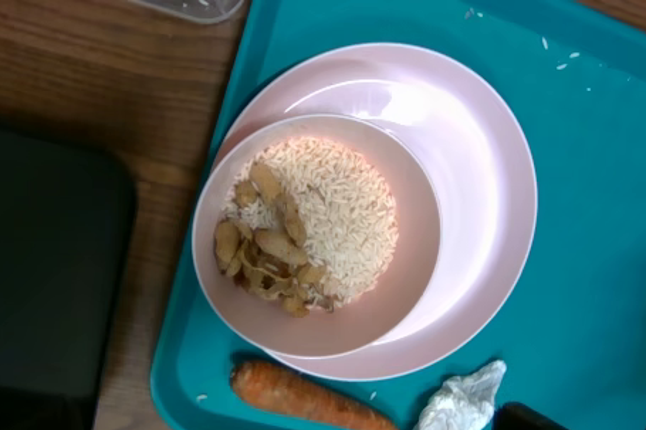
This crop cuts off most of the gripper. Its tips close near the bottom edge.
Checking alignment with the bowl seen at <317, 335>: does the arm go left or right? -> right
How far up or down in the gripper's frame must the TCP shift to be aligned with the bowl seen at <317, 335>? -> down: 7.4 cm
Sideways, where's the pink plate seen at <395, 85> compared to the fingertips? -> right: 5.8 cm
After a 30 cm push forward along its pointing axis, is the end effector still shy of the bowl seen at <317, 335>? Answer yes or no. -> no
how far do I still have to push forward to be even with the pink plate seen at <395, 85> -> 19.1 cm
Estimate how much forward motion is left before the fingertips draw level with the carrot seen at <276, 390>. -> 13.3 cm
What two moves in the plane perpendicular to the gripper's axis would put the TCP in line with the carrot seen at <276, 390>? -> left: 0.6 cm; down: 11.3 cm
